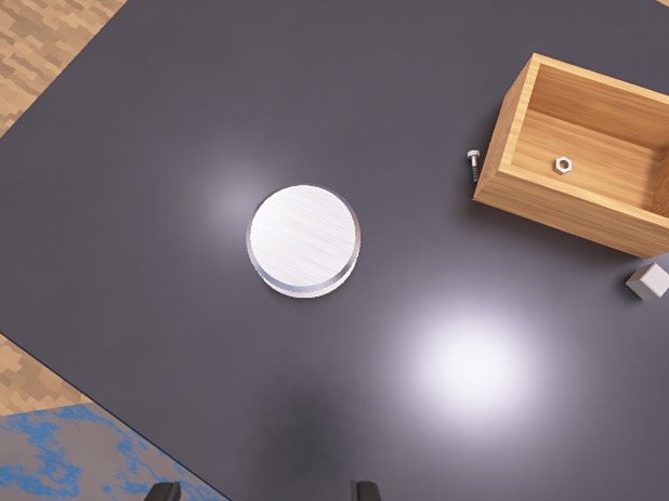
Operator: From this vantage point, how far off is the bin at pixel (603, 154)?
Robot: 15.4 inches.
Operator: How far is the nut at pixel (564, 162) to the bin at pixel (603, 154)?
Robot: 1.5 inches.
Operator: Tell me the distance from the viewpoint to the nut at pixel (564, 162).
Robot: 15.1 inches.
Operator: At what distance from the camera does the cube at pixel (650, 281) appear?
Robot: 13.7 inches.
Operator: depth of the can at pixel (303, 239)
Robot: 13.2 inches.
